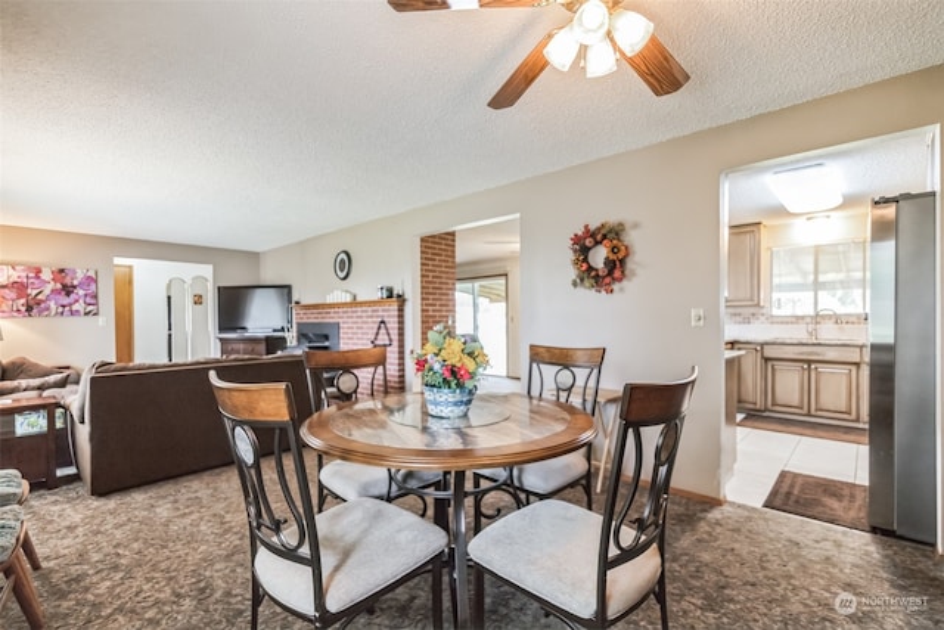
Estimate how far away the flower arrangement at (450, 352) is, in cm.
173.2
